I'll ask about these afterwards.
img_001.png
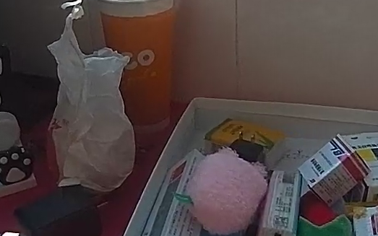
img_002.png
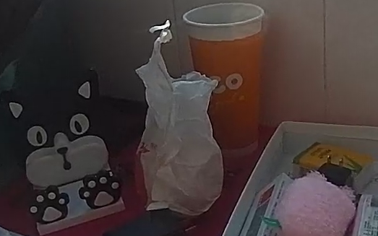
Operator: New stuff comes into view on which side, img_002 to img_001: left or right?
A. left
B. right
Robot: B.
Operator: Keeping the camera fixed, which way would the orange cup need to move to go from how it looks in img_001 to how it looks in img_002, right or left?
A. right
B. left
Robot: A.
